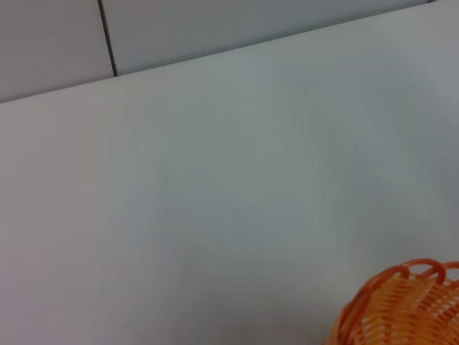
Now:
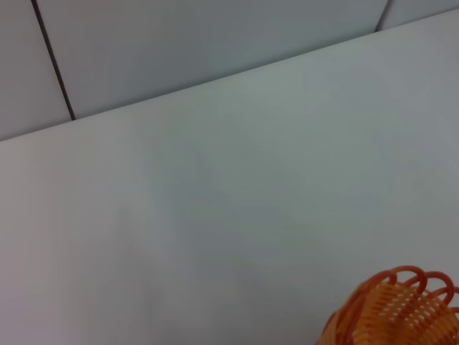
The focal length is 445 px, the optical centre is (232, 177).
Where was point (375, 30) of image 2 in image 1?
[428, 1]
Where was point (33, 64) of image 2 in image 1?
[81, 15]
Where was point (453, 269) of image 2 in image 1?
out of view
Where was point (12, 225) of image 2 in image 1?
[54, 177]
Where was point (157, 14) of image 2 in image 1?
out of view
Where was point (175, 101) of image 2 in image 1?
[220, 64]
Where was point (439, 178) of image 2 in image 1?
out of view
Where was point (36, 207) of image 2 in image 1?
[78, 161]
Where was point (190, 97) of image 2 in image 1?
[235, 60]
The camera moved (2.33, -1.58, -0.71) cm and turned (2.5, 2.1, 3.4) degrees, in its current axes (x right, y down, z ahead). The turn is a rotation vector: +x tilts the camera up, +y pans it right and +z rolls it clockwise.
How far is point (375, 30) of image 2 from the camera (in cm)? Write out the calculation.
Same point in image 1: (428, 1)
Lens distortion: small
With the camera's turn undone = (428, 1) rotated by (-2.5, -2.1, -3.4) degrees = (396, 15)
Disparity in x = 396 - 375 = 21 px
Pixels from centre = 396 - 232 = 164 px
Depth = (focal length · move right - pixels from centre · move ahead) / disparity = (445 · 2.33 - 164 · (-0.71)) / 21 = (1036.85 - (-116.44)) / 21 = 1153.29 / 21 = 54.9 cm
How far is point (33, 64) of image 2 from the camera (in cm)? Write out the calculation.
Same point in image 1: (81, 15)
Lens distortion: small
With the camera's turn undone = (81, 15) rotated by (-2.5, -2.1, -3.4) degrees = (56, 44)
Disparity in x = 56 - 33 = 23 px
Pixels from centre = 56 - 232 = -176 px
Depth = (focal length · move right - pixels from centre · move ahead) / disparity = (445 · 2.33 - (-176) · (-0.71)) / 23 = (1036.85 - 124.96) / 23 = 911.89 / 23 = 39.6 cm
